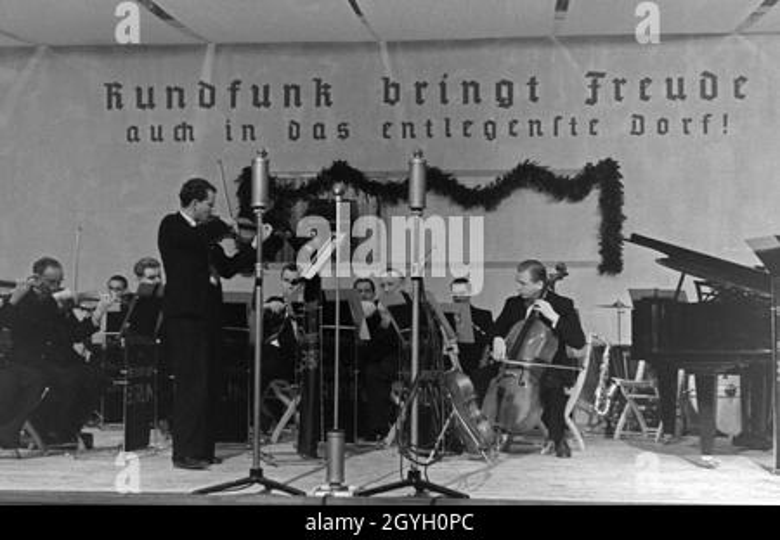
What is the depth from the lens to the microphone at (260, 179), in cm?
575.4
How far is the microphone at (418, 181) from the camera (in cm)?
577.3
